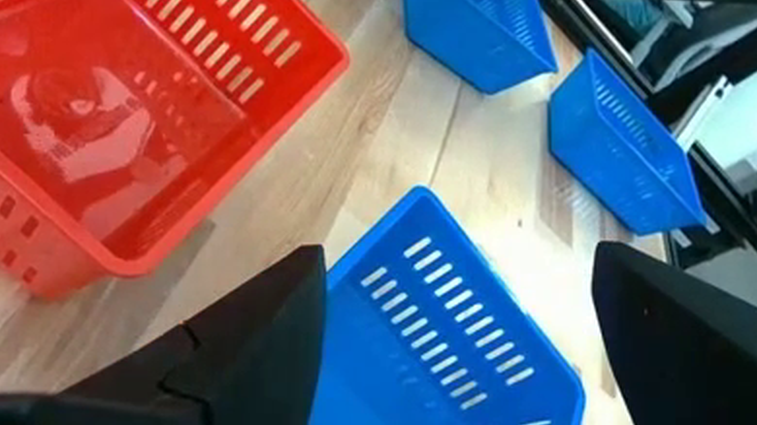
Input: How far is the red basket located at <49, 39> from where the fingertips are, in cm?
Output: 20.7
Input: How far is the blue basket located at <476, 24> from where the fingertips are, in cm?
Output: 35.6
